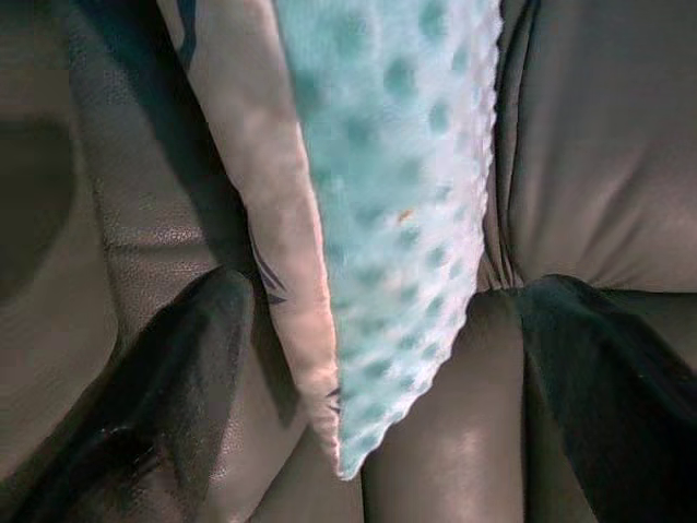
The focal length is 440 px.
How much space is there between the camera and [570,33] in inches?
15.24

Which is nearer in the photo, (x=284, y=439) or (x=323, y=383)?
(x=323, y=383)

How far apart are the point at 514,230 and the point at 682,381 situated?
431 mm

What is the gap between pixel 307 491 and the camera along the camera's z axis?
27.5 cm

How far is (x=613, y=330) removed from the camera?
7.5 centimetres

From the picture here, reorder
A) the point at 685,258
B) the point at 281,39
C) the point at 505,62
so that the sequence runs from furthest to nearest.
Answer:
the point at 685,258 > the point at 505,62 > the point at 281,39

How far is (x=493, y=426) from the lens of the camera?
55.5 centimetres

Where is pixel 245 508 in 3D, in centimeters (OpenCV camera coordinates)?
(-4.9, 11.6, 20.4)

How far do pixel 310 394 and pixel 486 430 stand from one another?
16.86 inches

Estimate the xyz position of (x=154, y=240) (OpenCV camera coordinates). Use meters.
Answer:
(-0.066, -0.007, 0.148)

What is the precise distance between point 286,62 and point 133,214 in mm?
76

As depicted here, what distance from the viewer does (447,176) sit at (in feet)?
0.436

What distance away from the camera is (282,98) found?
111 millimetres

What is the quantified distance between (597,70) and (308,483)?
1.393 feet

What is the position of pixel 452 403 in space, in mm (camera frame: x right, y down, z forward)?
(126, 172, 528)

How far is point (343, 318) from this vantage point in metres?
0.162

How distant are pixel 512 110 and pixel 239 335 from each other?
39.4 centimetres

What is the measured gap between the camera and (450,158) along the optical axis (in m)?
0.131

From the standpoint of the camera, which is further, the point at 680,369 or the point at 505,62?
the point at 505,62

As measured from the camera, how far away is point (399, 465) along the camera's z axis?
530 mm

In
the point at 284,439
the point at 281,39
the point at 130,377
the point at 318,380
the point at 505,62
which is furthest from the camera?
the point at 505,62

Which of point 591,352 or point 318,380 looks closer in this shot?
point 591,352

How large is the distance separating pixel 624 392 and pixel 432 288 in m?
0.095
